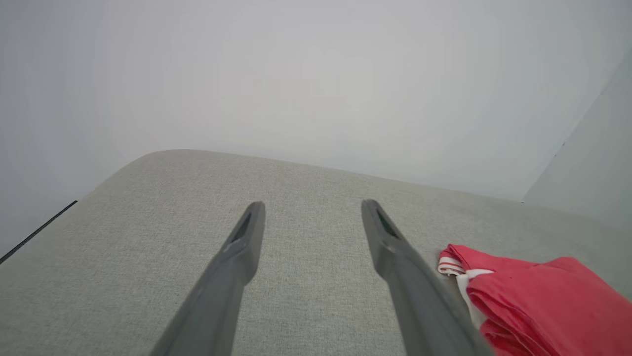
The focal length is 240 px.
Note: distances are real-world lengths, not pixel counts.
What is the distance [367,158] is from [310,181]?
277mm

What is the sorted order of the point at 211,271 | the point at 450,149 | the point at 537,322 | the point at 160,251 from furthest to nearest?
the point at 450,149
the point at 160,251
the point at 537,322
the point at 211,271

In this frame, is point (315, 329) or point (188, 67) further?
point (188, 67)

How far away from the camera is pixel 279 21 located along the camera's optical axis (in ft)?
1.574

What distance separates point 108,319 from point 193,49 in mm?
487

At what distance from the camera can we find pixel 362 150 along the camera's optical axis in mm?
629

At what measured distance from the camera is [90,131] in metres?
0.546

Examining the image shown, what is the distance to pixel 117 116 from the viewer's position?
0.538 m

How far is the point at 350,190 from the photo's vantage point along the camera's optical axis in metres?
0.401

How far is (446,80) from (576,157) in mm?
592

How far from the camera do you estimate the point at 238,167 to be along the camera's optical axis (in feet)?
1.398

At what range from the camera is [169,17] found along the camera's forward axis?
1.507 feet

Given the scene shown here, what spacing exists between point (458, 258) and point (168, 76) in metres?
0.615

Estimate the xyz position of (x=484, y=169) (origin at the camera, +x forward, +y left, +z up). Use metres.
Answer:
(0.693, -0.495, -0.002)

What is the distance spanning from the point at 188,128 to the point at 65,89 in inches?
10.47

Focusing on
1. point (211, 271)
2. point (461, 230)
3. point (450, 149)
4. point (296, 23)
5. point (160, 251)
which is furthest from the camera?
point (450, 149)

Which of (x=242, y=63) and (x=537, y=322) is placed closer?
(x=537, y=322)

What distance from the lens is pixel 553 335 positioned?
169 millimetres

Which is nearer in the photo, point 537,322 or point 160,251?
point 537,322

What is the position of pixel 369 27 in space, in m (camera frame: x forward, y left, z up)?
(0.498, -0.114, 0.294)

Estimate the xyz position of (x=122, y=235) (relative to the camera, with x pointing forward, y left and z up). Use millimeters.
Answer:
(259, 212, -74)

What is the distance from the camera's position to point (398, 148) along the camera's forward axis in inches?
25.06

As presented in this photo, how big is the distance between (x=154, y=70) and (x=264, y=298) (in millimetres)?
524
